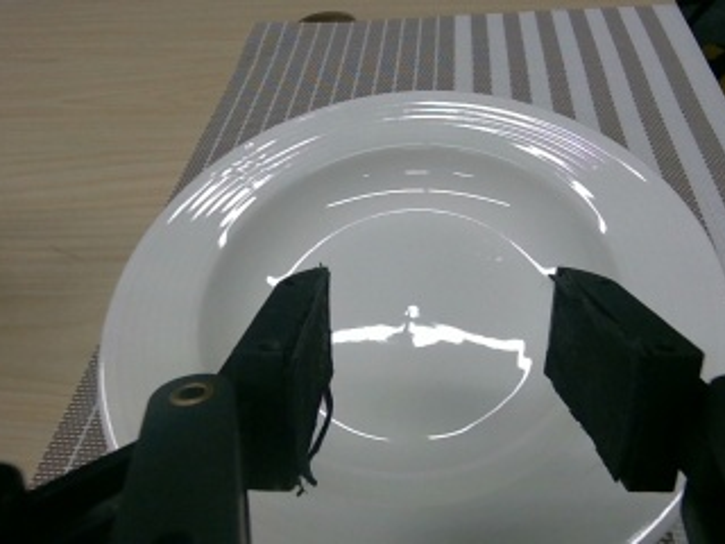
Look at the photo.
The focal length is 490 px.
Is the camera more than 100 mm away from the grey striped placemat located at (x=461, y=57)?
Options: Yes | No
Yes
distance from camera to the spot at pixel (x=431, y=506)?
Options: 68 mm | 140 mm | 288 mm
140 mm
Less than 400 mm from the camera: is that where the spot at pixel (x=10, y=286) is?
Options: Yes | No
Yes
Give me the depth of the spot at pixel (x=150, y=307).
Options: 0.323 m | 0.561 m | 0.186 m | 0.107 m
0.186 m
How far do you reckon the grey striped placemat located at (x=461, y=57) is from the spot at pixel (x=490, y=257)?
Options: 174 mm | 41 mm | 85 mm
174 mm
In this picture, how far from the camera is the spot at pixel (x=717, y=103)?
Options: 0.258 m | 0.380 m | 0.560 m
0.258 m
